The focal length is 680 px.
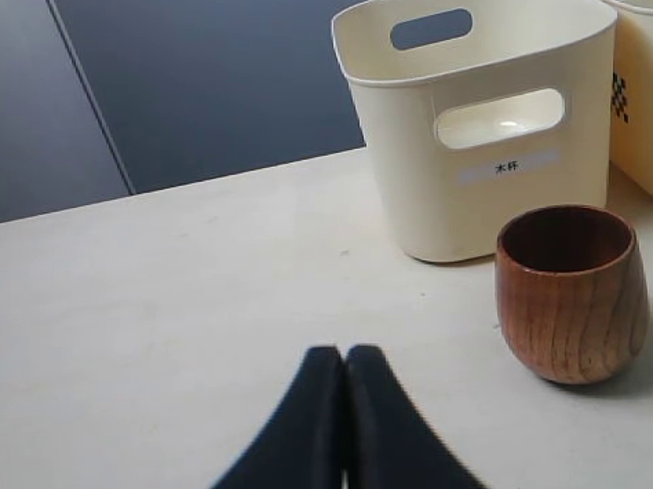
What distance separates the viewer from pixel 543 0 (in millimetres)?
570

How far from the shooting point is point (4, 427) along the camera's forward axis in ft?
1.524

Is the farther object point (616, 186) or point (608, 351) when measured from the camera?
point (616, 186)

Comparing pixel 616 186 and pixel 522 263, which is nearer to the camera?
pixel 522 263

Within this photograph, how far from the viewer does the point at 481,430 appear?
372mm

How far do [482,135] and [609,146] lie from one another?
6.10 inches

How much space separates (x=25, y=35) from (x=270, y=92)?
0.363 meters

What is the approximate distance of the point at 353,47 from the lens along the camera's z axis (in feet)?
1.933

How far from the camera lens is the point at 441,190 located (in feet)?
1.545

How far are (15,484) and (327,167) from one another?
417 millimetres

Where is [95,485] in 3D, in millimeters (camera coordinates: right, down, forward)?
(-133, 139, 403)

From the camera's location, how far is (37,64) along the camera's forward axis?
101.0 cm

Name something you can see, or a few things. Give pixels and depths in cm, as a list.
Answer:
- wooden cup (573, 292): 33.7 cm

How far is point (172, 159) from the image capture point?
1.091 meters

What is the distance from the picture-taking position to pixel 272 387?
44.1cm

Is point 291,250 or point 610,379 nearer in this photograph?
point 610,379

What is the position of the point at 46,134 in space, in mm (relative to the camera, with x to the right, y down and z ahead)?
(-435, -172, 1059)

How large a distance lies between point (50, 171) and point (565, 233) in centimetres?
90.5
